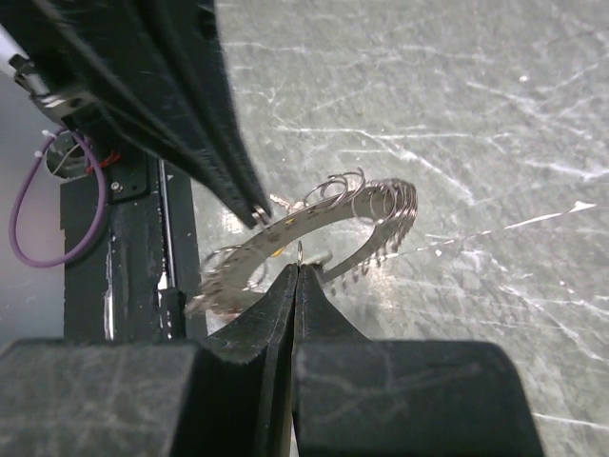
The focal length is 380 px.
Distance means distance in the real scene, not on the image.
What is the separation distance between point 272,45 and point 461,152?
0.302 metres

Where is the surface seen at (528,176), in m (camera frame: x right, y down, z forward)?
(0.242, -0.056, 0.414)

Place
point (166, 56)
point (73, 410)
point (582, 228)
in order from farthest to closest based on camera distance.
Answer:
point (582, 228)
point (166, 56)
point (73, 410)

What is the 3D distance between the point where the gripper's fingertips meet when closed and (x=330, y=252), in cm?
25.2

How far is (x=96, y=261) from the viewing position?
42.6cm

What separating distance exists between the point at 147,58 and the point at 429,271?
337 mm

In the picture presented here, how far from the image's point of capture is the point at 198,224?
436mm

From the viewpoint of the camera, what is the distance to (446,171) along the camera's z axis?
0.426 m

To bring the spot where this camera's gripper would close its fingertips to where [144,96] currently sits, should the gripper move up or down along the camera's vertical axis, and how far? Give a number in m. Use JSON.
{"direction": "up", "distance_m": 0.060}

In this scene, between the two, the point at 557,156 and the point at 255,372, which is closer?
the point at 255,372

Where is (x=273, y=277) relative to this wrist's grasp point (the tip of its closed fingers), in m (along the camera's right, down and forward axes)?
(-0.036, 0.036, 0.254)

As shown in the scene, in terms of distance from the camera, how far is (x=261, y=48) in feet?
1.734

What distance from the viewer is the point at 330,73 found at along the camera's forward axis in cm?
49.7

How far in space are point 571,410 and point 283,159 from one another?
0.383 metres

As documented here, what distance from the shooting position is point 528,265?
379 millimetres

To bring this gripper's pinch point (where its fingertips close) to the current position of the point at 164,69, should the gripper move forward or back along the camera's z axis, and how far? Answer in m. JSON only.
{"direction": "back", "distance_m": 0.031}

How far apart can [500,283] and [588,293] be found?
3.25 inches

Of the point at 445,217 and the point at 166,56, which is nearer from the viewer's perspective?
the point at 166,56

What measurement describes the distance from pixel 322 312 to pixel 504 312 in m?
0.334

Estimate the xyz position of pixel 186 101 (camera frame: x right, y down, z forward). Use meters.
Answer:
(-0.043, -0.043, 0.127)

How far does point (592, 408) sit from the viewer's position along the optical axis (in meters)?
0.327

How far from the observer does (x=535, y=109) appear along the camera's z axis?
44.4 cm

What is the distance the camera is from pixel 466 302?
14.63 inches

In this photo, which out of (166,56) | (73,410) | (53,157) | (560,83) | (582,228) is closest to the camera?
(73,410)

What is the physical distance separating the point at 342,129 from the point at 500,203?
20.2 centimetres

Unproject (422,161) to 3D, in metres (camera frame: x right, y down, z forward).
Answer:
(0.129, -0.076, 0.434)

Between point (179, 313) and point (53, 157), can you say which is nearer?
point (179, 313)
